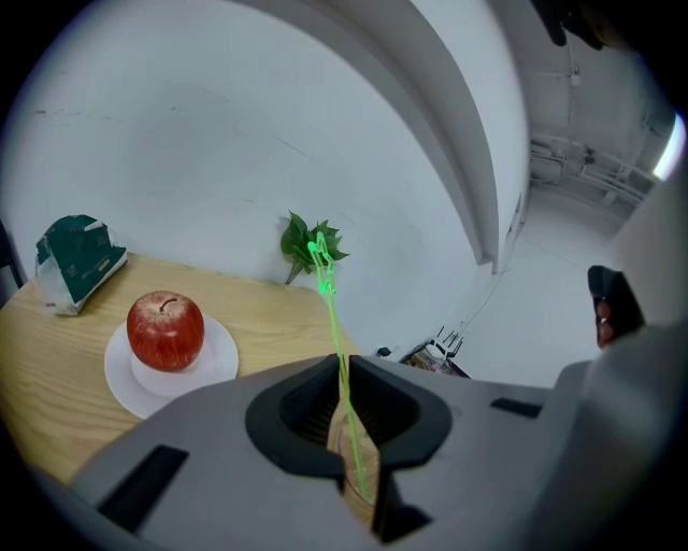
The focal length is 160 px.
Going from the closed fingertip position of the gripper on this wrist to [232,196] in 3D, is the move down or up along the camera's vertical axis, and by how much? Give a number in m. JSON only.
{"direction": "up", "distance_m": 0.215}

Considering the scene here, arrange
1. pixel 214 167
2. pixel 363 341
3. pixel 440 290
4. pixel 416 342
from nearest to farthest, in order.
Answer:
pixel 214 167 → pixel 363 341 → pixel 440 290 → pixel 416 342

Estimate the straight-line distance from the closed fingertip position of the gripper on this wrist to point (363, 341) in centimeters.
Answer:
76.5

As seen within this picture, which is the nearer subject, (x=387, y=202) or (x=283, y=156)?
(x=283, y=156)

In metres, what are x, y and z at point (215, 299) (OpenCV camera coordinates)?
(-0.228, 0.043, 0.245)

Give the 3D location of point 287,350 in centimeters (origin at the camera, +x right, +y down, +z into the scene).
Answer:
(-8.8, 11.8, 23.6)

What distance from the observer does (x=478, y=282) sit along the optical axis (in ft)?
5.711

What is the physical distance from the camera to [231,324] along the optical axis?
221 mm

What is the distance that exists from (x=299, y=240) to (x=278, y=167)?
6.56 inches

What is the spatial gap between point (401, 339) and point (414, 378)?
3.832 ft

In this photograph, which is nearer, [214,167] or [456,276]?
[214,167]

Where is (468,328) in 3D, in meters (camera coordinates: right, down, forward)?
(1.682, 0.718, 1.817)

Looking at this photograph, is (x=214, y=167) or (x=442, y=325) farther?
(x=442, y=325)

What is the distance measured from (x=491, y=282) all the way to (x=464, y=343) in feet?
2.960

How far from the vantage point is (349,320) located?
65.6 centimetres

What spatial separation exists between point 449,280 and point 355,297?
90.3cm

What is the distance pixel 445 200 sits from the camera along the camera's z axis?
0.642 m

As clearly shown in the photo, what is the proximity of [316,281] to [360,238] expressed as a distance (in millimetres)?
189

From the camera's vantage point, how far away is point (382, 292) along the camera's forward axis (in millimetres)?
685

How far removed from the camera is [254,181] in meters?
0.284

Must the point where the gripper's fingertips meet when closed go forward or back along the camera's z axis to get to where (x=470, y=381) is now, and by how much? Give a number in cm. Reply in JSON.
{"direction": "back", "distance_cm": 5.6}

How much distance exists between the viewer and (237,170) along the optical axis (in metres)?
0.256

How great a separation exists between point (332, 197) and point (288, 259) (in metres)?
0.196

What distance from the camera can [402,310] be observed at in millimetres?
871

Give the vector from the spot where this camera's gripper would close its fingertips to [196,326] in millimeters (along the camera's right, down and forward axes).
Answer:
(-158, -1, 18)

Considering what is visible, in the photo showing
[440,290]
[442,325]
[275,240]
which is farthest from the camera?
[442,325]

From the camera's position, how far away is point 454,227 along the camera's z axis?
79.1cm
